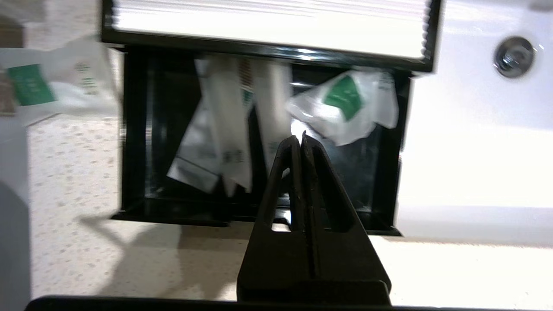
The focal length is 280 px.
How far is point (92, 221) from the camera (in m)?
0.252
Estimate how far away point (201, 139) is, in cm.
23.2
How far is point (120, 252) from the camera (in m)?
0.256
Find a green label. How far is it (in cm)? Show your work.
Position in the image: (31, 90)
Edges: (24, 65), (37, 103)
Span in pixels = √((37 - 24)² + (103 - 65)²) = 40 px
Actual span ≈ 3.2 cm
Depth = focal length × actual span / span in pixels = 280 × 3.2 / 40 = 22.4 cm
